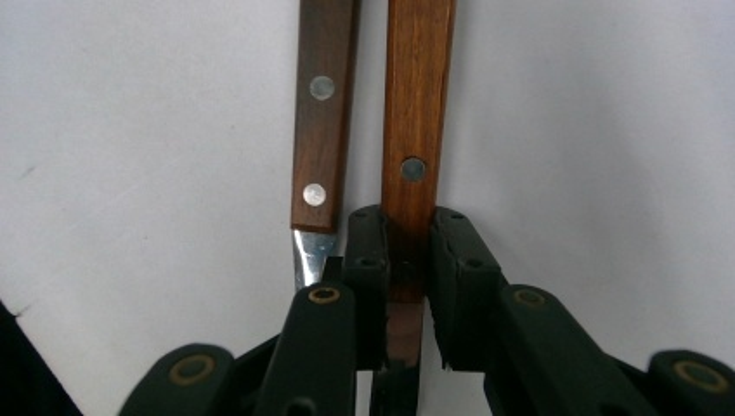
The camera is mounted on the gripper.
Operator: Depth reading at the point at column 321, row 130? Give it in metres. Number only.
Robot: 0.096
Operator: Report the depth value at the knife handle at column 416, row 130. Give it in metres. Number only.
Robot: 0.080
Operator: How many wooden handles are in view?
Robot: There are two wooden handles.
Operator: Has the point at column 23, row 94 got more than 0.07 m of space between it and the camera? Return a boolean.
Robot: true
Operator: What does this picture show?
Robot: A black gripper is closed around a utensil with a brown wooden handle, next to another wooden-handled utensil on a pale surface.
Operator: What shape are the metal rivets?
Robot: They are round.
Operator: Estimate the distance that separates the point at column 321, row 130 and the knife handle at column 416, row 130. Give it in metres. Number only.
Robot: 0.027
